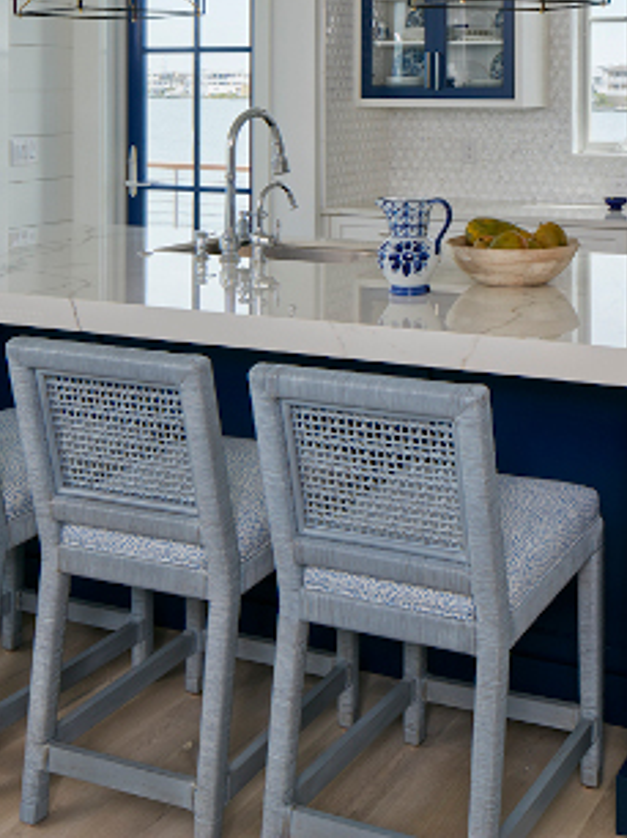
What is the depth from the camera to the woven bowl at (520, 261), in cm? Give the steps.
Edge pixels: (446, 247), (577, 250)
Actual size across the view ≈ 28.9 cm
Size in the image = √((577 - 446)² + (250 - 247)²) = 131 px
Focal length ≈ 1320 px
Distance = focal length · actual size / size in the image = 1320 · 28.9 / 131 = 291.2 cm
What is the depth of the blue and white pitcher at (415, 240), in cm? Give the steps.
Edge pixels: (413, 198), (413, 296)
Actual size across the view ≈ 21.4 cm
Size in the image = 296 - 198 = 98 px
Distance = focal length · actual size / size in the image = 1320 · 21.4 / 98 = 288.2 cm
